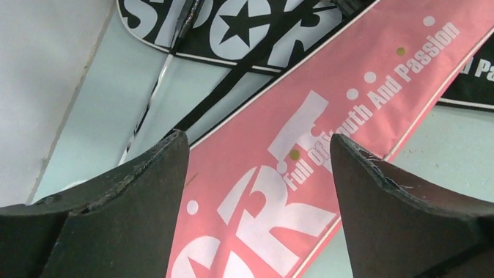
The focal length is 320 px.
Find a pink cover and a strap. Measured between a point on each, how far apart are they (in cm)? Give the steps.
Pink cover: pixel (258, 219), depth: about 32.9 cm
Strap: pixel (292, 17), depth: about 42.1 cm
Gap across the image: about 24.1 cm
Depth gap = 42.1 - 32.9 = 9.2 cm
Distance = sqrt(gap across the image^2 + depth gap^2) = sqrt(24.1^2 + 9.2^2) = 25.8 cm
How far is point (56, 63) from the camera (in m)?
0.51
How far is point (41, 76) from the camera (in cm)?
49.7
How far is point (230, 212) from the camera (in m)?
0.34
